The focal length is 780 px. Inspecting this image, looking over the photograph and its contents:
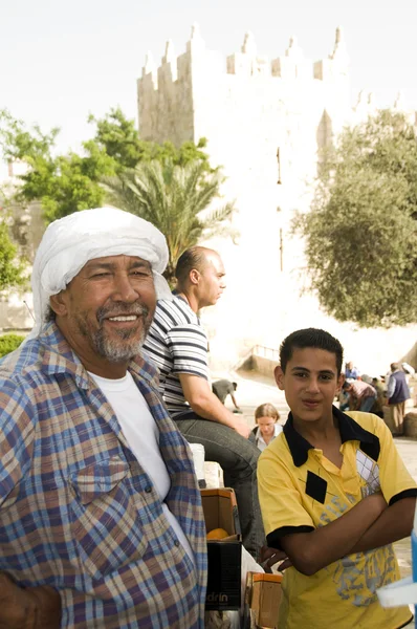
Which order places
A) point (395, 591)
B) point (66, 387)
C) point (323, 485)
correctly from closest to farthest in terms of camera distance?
point (395, 591)
point (66, 387)
point (323, 485)

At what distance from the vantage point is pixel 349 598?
205 cm

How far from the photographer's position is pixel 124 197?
20938 mm

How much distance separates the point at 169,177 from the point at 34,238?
10775mm

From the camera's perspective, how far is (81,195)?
89.8 ft

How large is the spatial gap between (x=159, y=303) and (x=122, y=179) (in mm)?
19554

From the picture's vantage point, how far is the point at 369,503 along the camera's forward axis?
203 centimetres

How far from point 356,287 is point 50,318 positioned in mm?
16671

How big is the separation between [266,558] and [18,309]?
28.2 metres

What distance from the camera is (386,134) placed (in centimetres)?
1823

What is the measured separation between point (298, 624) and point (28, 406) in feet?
3.31

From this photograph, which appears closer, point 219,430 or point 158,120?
point 219,430

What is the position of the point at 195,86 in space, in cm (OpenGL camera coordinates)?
(-49, 845, -2875)

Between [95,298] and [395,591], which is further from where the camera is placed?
[95,298]

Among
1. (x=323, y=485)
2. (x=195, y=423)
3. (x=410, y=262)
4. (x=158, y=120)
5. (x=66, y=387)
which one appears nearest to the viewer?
(x=66, y=387)

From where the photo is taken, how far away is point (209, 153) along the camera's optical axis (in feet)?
95.7

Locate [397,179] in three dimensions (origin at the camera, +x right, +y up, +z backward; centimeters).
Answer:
(426, 303, -1747)

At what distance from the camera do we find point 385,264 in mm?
17500

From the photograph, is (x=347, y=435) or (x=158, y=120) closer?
(x=347, y=435)

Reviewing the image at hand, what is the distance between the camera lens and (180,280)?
3.52m

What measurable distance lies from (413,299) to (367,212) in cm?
229

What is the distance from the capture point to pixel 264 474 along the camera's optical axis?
7.07 ft

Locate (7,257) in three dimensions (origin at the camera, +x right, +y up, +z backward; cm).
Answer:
(-580, 165, -2242)
